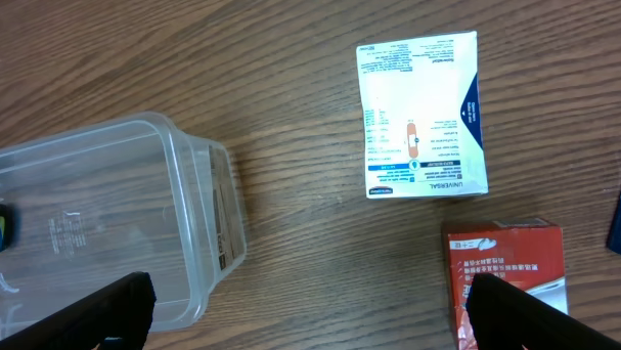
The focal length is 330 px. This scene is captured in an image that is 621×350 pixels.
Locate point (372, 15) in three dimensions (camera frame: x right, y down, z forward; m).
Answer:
(0.051, -0.129, 0.268)

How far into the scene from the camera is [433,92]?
22.5cm

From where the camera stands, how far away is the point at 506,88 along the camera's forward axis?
0.818 ft

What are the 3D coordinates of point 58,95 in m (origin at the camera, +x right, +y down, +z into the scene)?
(-0.259, -0.082, 0.333)

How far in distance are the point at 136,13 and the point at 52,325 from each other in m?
0.332

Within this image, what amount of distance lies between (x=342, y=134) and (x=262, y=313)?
17.2cm

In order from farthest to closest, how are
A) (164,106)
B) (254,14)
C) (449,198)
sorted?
(164,106)
(254,14)
(449,198)

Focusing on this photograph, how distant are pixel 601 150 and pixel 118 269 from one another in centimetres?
42.1

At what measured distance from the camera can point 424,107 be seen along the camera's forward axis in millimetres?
226

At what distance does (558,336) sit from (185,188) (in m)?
0.184

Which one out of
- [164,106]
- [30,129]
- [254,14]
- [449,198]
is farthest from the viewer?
[30,129]

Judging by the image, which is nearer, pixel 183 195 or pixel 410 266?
pixel 183 195

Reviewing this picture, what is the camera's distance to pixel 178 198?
19.8cm

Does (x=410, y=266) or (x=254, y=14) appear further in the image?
(x=254, y=14)

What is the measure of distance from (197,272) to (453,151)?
181 millimetres

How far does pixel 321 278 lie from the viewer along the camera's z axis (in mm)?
283

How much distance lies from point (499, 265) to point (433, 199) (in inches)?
2.54

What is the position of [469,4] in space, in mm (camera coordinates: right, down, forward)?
(122, -131, 253)

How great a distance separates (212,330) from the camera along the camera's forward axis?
0.305 m

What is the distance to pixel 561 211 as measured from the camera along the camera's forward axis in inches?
9.62

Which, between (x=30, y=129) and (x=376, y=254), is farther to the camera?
(x=30, y=129)

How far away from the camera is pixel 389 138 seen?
22.9 centimetres

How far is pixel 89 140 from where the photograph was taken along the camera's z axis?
225mm
